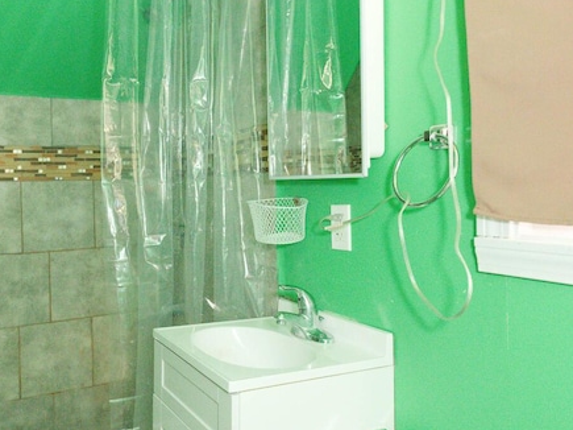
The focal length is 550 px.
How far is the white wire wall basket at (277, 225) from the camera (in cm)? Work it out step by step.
Edges: (250, 218), (306, 218)
Actual size ≈ 18.3 cm
Size in pixels = 306 − 250 = 56 px
Depth = focal length × actual size / size in pixels = 550 × 18.3 / 56 = 179.7 cm
